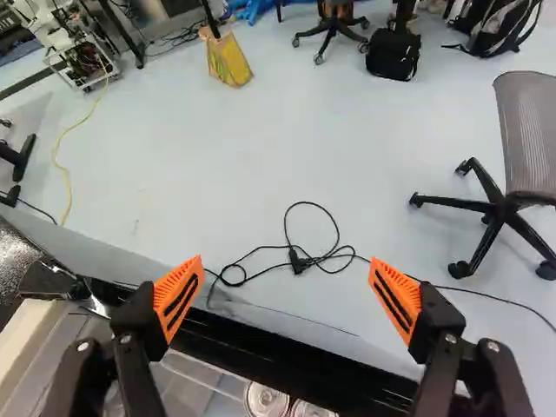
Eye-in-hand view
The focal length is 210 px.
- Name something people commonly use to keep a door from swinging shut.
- A doorstop
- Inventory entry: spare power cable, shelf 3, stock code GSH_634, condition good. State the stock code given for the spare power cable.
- GSH_634
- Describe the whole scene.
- The camera looks down past two orange-tipped gripper fingers at a pale floor with a black cable lying on it. A mesh office chair is on the right, and bags and another wheeled chair base are near the top. A yellow cable runs along the left side, and some cans sit at the bottom edge.
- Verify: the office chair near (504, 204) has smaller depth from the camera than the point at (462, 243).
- yep
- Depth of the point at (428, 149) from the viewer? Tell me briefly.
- The depth is 1.22 m.
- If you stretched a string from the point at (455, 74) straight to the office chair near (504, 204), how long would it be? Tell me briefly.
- My estimate is 1.20 m.
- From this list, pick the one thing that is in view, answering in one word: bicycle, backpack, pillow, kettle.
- Backpack
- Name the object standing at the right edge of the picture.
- It is an office chair with a grey mesh back and a black wheeled base.
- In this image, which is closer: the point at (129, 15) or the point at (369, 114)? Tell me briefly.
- The point at (369, 114) is nearer the lens.
